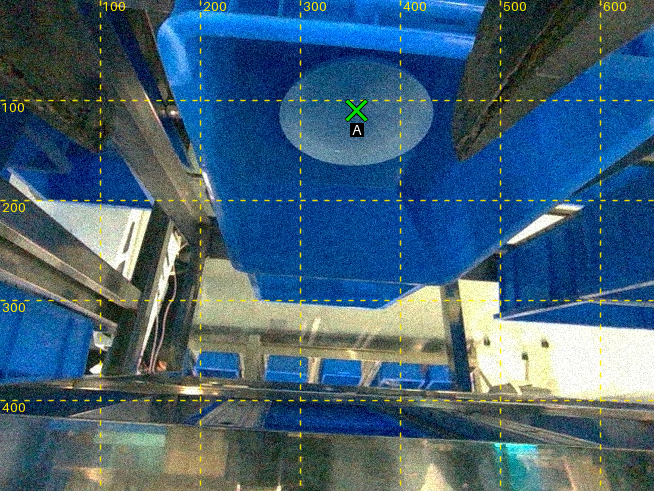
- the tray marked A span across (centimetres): 19
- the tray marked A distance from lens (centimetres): 52
